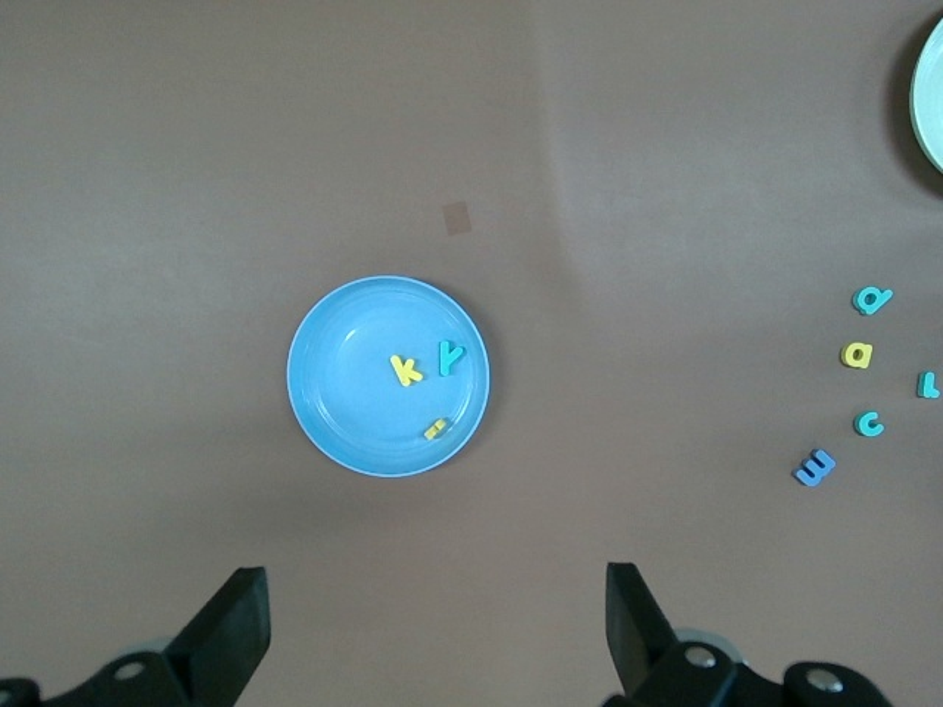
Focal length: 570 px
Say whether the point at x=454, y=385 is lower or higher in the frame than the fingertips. Higher
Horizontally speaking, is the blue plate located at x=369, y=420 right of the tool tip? No
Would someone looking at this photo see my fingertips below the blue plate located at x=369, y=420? Yes
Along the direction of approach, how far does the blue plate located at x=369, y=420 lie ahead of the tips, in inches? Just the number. 16.2
